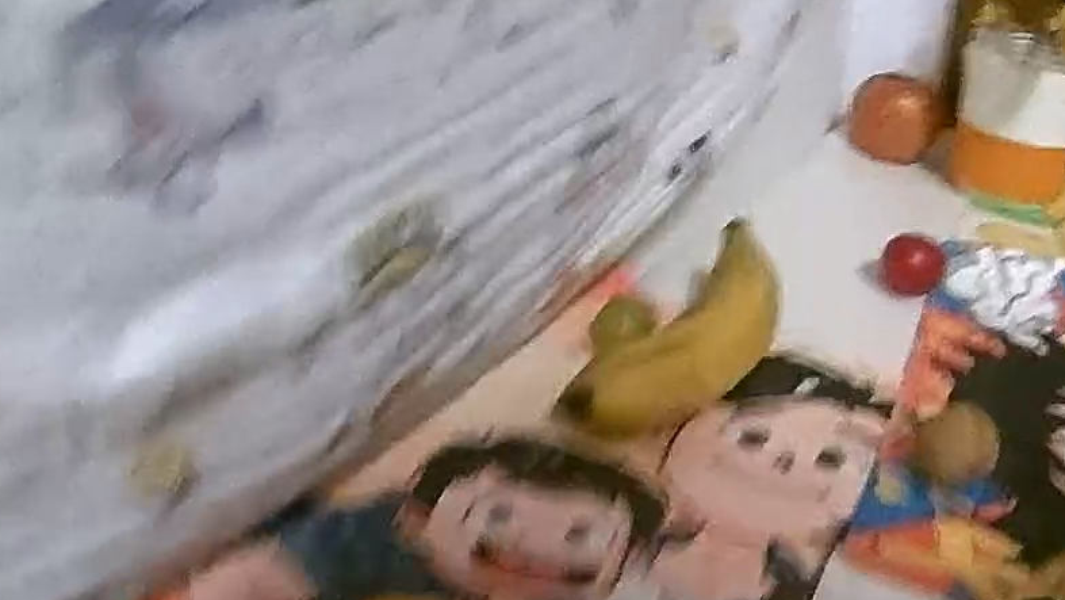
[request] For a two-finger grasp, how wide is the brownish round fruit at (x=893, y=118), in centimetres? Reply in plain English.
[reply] The breadth of the brownish round fruit at (x=893, y=118) is about 6.2 centimetres.
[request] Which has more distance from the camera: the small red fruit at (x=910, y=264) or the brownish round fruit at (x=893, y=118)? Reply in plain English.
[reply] Checking the brownish round fruit at (x=893, y=118) against the small red fruit at (x=910, y=264), the farther from the camera turns out to be the brownish round fruit.
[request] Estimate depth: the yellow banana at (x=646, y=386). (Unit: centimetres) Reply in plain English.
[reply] Along the camera's viewing axis, the yellow banana at (x=646, y=386) is 32.2 centimetres out.
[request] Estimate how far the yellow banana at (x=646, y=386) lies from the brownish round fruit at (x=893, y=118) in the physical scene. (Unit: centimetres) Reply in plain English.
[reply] The brownish round fruit at (x=893, y=118) and the yellow banana at (x=646, y=386) are 39.6 centimetres apart.
